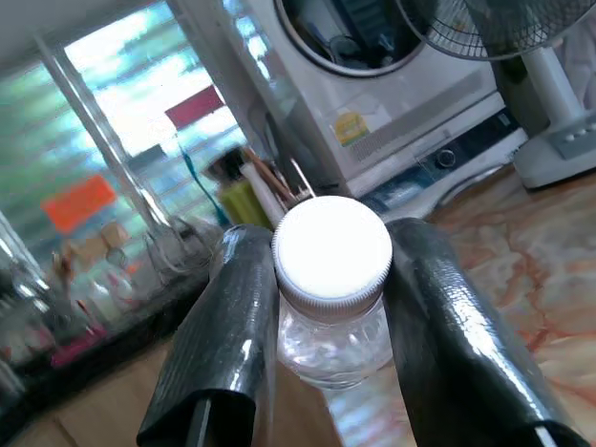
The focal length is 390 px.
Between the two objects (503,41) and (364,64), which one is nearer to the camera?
(503,41)

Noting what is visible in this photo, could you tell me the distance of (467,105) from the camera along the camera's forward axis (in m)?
1.04

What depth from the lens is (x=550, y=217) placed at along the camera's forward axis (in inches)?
22.17

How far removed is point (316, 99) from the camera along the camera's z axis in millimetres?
979

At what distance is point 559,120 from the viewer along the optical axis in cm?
75.0

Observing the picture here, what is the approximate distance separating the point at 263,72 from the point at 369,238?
1201 millimetres

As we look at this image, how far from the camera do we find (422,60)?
1003 mm

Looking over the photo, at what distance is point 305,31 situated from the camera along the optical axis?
0.96 meters

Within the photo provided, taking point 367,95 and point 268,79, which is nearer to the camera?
point 367,95

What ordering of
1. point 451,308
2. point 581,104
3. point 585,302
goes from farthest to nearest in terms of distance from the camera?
1. point 581,104
2. point 585,302
3. point 451,308

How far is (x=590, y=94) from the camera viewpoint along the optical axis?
91.4 cm

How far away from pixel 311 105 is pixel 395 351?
0.95 metres

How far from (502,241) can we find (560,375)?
30.0 cm

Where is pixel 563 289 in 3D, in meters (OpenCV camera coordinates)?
(0.279, 0.070, 0.402)

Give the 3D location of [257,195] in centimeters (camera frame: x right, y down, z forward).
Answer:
(-11.6, -8.2, 111.5)

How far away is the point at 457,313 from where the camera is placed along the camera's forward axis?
0.06m

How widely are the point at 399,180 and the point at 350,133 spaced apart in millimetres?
196
